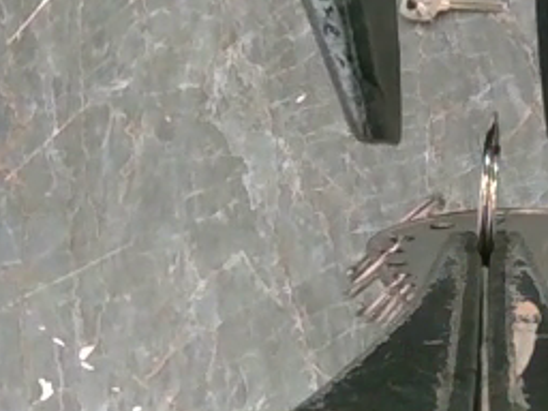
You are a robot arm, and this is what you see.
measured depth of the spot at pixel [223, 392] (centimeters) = 44
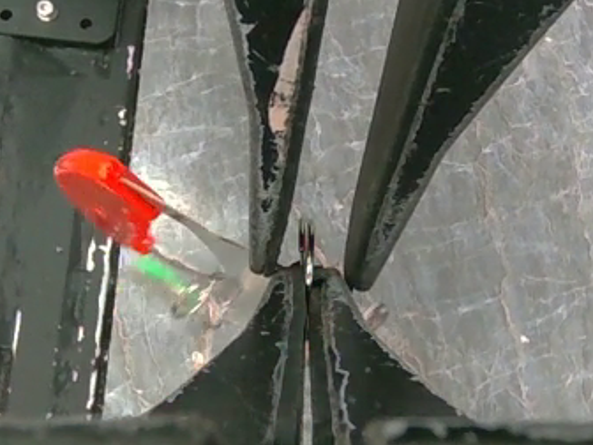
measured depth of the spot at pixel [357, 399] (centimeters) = 8
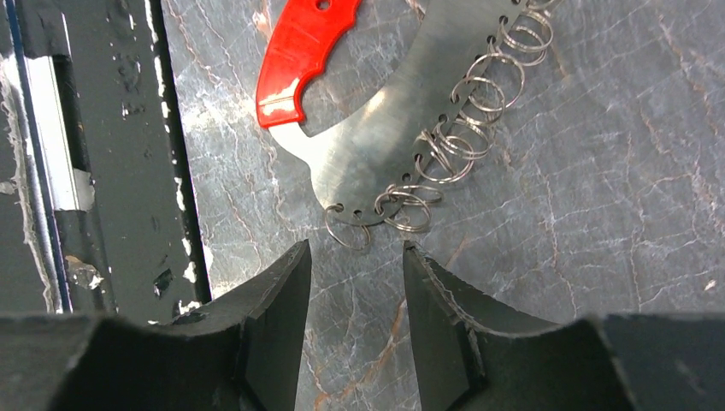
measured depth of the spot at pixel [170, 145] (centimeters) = 17
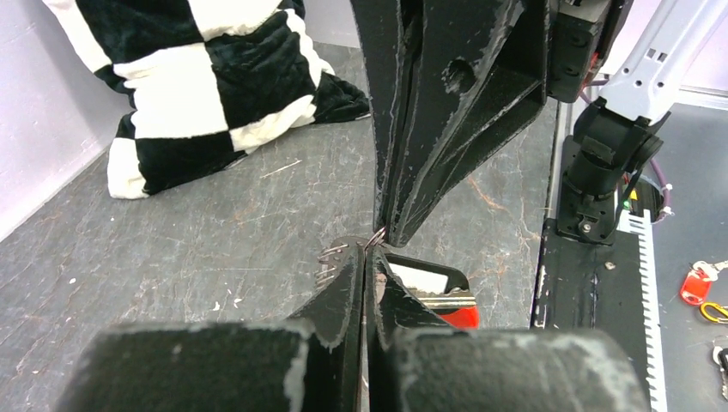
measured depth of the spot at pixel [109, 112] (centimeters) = 65
